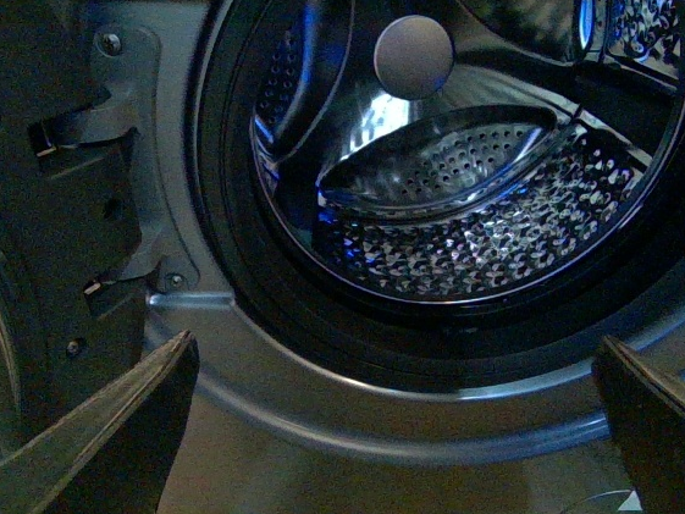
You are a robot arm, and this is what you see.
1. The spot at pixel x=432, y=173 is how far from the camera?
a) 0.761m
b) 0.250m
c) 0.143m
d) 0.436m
a
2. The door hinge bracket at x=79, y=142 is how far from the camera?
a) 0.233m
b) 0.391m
a
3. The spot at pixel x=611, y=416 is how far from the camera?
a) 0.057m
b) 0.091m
b
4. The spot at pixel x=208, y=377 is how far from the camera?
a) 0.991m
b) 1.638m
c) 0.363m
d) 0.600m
c
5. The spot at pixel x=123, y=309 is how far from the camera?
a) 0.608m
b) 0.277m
b
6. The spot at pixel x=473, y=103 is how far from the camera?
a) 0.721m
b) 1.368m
a
